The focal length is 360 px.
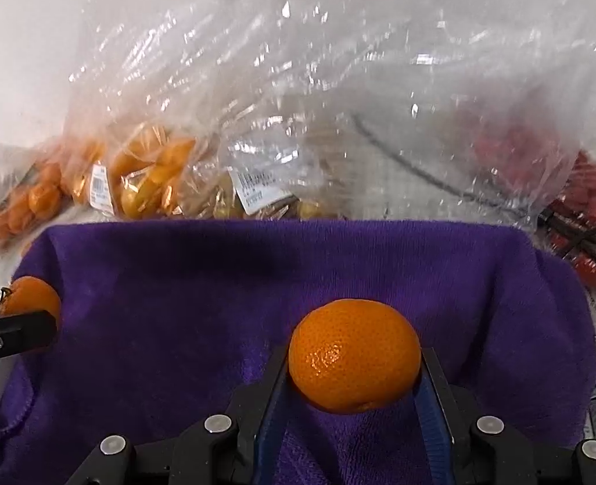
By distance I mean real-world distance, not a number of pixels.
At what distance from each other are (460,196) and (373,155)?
0.052 metres

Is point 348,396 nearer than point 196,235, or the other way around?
point 348,396

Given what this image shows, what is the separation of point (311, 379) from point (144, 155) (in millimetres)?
232

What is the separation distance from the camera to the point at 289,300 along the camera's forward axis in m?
0.178

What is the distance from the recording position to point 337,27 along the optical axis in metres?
0.146

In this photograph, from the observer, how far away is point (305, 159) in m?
0.187

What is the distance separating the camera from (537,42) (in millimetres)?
93

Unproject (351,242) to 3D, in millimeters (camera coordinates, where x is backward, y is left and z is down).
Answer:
(-167, -25, 0)

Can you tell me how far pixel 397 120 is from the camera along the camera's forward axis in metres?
0.154

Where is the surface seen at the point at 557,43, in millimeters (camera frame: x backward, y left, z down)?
(-89, -89, -76)

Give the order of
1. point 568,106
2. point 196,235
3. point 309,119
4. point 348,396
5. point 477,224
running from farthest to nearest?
point 196,235, point 309,119, point 477,224, point 568,106, point 348,396

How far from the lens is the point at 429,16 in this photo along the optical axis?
0.381ft

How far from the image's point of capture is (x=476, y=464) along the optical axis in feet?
0.183

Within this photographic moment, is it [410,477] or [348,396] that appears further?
[410,477]

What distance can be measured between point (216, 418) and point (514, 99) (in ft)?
0.496

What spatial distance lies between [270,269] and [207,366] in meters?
0.059

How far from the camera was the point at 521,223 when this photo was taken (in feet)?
0.501

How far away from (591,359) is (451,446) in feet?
0.302

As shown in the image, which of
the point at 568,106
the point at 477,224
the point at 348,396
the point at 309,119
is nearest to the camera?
the point at 348,396

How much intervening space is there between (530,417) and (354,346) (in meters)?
0.077

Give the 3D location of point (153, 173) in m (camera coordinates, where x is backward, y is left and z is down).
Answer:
(-0.251, 0.109, -0.052)

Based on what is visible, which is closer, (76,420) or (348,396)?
(348,396)

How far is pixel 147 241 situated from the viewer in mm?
204
